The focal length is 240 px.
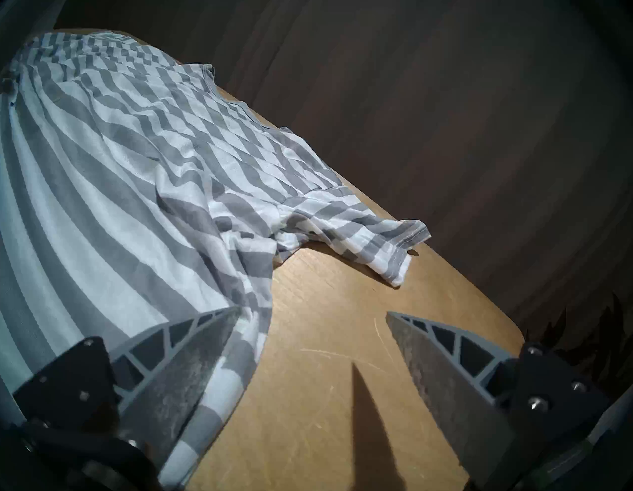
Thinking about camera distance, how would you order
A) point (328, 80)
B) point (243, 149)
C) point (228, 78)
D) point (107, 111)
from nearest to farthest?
point (107, 111) < point (243, 149) < point (328, 80) < point (228, 78)

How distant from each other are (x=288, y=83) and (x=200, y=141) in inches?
36.68

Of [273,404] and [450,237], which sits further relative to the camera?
[450,237]

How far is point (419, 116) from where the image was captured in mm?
829

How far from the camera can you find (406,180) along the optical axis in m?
0.924

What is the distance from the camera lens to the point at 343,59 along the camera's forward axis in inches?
33.31

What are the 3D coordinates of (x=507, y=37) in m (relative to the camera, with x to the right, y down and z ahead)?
(0.643, -0.697, 0.595)

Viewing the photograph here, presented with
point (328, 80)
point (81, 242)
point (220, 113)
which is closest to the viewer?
point (81, 242)

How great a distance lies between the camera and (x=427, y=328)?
0.091 meters

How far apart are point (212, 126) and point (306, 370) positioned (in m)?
0.276

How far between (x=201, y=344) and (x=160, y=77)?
1.369 ft

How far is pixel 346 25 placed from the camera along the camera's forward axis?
79.4cm

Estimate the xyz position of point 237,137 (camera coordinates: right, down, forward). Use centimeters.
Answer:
(-9.4, -13.0, 28.0)

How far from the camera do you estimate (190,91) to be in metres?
0.315

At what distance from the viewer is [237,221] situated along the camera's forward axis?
6.46 inches

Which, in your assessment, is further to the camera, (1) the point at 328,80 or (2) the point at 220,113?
(1) the point at 328,80

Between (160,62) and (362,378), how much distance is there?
582 mm

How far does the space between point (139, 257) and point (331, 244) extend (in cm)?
14.4

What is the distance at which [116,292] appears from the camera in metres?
0.093

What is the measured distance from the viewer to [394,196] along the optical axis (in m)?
0.965

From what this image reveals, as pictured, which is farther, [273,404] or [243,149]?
[243,149]

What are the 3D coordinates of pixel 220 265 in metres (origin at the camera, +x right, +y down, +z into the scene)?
(-0.054, 0.011, 0.133)

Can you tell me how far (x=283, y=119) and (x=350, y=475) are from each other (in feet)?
3.745
